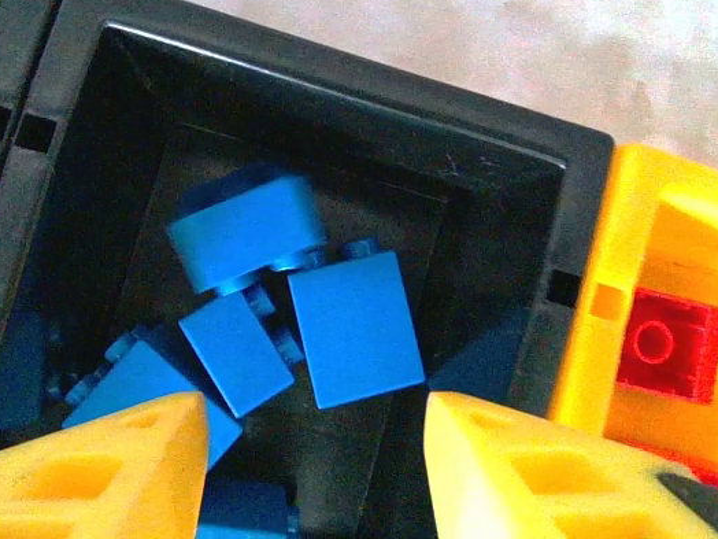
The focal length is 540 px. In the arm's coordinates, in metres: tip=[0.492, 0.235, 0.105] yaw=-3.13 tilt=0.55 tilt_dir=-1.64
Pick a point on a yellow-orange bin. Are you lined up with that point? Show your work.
Yellow-orange bin: at (643, 225)
Spot straight below the gripper: (305, 362)
Offset right in the picture ≈ 0.070 m
Offset up in the picture ≈ 0.034 m
Picture right, in the arm's axes = (cos(yaw), sin(yaw)) = (cos(-3.13), sin(-3.13)) = (-1.000, -0.012)
Picture up, in the arm's axes = (-sin(yaw), cos(yaw)) = (0.012, -1.000)
Move = offset right × picture right + offset up × picture up = 0.070 × (-1.000, -0.012) + 0.034 × (0.012, -1.000) = (-0.070, -0.035) m
New position = tip + move = (0.492, 0.235) + (-0.070, -0.035) = (0.422, 0.200) m
Length of the move = √((-0.070)² + (-0.035)²) = 0.078 m
Lined up (within 0.02 m)? 0.078 ≥ 0.02, so no
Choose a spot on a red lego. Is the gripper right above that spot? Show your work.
Red lego: at (670, 346)
Spot straight below the gripper: (305, 362)
Offset right in the picture ≈ 0.117 m
Offset up in the picture ≈ 0.001 m
Picture right, in the arm's axes = (cos(yaw), sin(yaw)) = (cos(-3.13), sin(-3.13)) = (-1.000, -0.012)
Picture up, in the arm's axes = (-sin(yaw), cos(yaw)) = (0.012, -1.000)
Move = offset right × picture right + offset up × picture up = 0.117 × (-1.000, -0.012) + 0.001 × (0.012, -1.000) = (-0.117, -0.002) m
New position = tip + move = (0.492, 0.235) + (-0.117, -0.002) = (0.375, 0.233) m
Length of the move = √((-0.117)² + (-0.002)²) = 0.117 m
Lined up (within 0.02 m)? 0.117 ≥ 0.02, so no
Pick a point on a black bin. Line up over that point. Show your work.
Black bin: at (328, 102)
Spot straight below the gripper: (305, 362)
Offset right in the picture ≈ 0.004 m
Offset up in the picture ≈ 0.062 m
Picture right, in the arm's axes = (cos(yaw), sin(yaw)) = (cos(-3.13), sin(-3.13)) = (-1.000, -0.012)
Picture up, in the arm's axes = (-sin(yaw), cos(yaw)) = (0.012, -1.000)
Move = offset right × picture right + offset up × picture up = 0.004 × (-1.000, -0.012) + 0.062 × (0.012, -1.000) = (-0.003, -0.062) m
New position = tip + move = (0.492, 0.235) + (-0.003, -0.062) = (0.489, 0.173) m
Length of the move = √((-0.003)² + (-0.062)²) = 0.062 m
Already lined up (within 0.02 m)? 0.062 ≥ 0.02, so no
